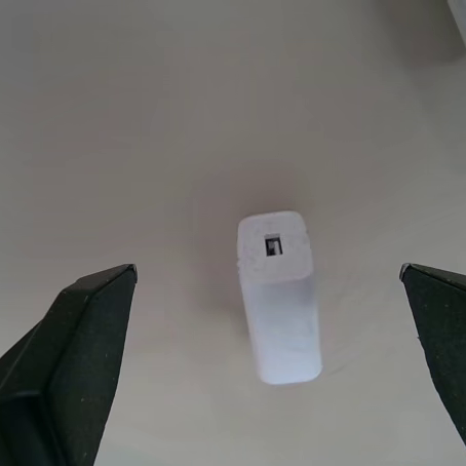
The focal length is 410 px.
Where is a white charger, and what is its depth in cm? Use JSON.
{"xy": [278, 297], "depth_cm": 11.3}
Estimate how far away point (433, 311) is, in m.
0.089
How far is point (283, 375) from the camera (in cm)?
12.5
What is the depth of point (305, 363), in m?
0.123
